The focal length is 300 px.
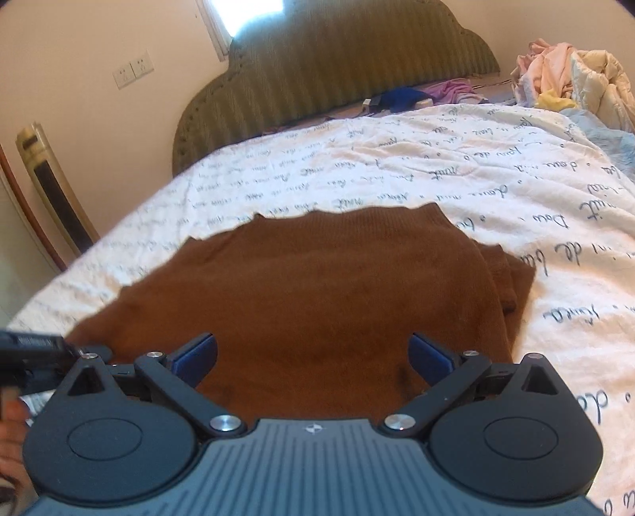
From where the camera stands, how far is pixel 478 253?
21.0cm

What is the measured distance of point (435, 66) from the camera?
130.3 cm

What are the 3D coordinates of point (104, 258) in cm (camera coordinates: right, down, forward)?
(-44.1, -1.9, 50.0)

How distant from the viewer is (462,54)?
4.318 ft

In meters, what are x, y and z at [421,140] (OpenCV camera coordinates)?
(0.184, -0.225, 0.467)

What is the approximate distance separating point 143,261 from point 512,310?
496 mm

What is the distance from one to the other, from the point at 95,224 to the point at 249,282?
115.2cm

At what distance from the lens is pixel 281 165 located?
0.576 m

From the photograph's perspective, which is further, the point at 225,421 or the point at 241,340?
the point at 241,340

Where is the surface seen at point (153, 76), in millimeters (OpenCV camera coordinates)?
(-683, -803, 905)

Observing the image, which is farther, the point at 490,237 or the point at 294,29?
the point at 294,29

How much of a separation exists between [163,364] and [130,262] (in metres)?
0.452

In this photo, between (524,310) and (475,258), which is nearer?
(524,310)

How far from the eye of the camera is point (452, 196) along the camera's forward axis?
1.062 feet

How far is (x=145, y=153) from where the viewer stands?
1.024 metres

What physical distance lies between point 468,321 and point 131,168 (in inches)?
51.19

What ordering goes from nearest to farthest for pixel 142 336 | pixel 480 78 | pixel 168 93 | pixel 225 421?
pixel 225 421 → pixel 142 336 → pixel 168 93 → pixel 480 78

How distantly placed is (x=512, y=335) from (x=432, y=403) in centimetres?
14.2

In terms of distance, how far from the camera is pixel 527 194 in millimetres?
257

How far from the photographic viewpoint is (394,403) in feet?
0.530

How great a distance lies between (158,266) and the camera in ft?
1.249

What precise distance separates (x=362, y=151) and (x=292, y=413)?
454 mm

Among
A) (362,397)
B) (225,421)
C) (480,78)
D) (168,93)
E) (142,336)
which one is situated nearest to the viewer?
(225,421)
